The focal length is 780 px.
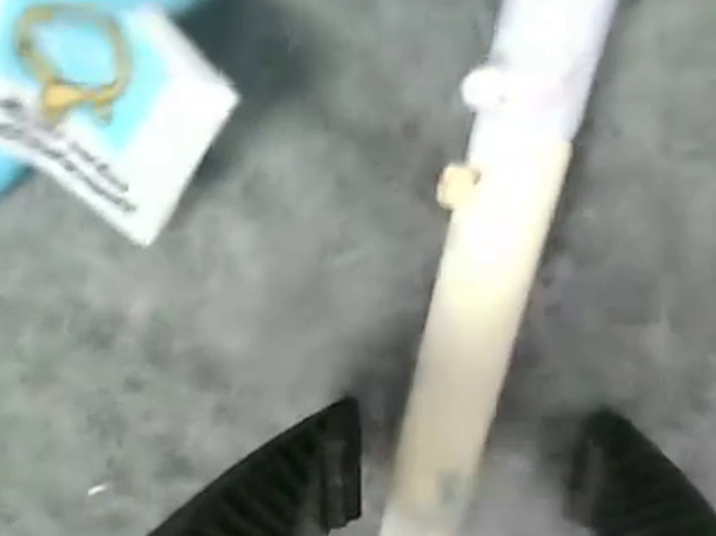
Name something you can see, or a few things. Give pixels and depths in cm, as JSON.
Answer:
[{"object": "white pen", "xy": [504, 237], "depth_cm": 10.1}]

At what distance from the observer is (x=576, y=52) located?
0.09m

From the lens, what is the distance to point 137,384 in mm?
122

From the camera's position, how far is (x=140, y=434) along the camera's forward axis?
0.412 ft

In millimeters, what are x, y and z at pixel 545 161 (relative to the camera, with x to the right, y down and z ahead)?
(24, -13, 97)

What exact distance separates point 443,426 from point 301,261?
3.1cm

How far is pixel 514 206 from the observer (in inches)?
3.89

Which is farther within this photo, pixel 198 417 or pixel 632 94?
pixel 198 417

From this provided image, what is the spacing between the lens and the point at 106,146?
0.337 feet

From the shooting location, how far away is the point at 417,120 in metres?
0.10

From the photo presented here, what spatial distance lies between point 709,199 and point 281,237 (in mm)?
59

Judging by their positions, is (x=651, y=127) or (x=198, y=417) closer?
(x=651, y=127)

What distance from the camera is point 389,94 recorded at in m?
0.10

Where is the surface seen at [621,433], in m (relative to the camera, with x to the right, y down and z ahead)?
(0.039, 0.025, 0.112)

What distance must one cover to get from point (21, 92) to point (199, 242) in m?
0.03

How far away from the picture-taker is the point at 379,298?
0.11m
